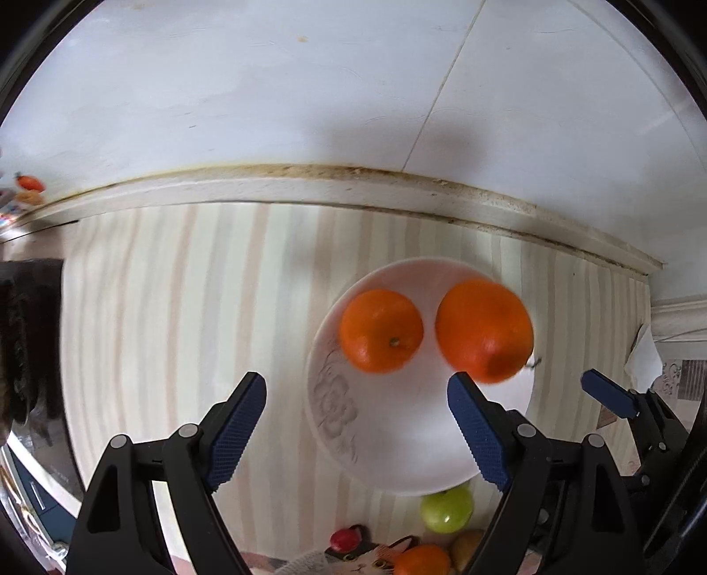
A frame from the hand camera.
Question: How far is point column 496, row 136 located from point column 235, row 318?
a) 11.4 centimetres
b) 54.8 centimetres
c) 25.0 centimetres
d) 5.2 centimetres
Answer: c

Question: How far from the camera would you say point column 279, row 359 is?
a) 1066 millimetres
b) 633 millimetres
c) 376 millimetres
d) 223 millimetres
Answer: d

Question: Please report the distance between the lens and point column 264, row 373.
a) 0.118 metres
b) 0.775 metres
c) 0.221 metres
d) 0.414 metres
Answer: c

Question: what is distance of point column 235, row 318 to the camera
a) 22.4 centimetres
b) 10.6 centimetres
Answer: a

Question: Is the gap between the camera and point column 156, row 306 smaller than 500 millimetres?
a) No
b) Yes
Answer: b

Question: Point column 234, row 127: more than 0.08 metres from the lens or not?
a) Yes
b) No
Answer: a

